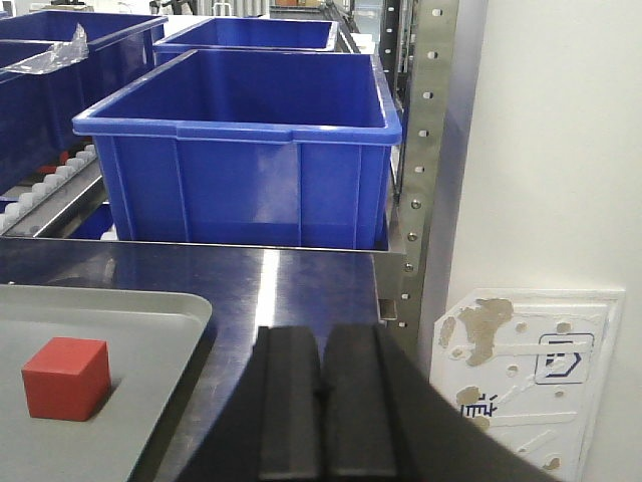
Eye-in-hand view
The horizontal offset in the image from the tool tip to the red block at pixel x=66, y=377 is 14.5 centimeters to the left.
The red block at pixel x=66, y=377 lies ahead of the gripper tips, along the gripper axis, by 13.9 centimeters.
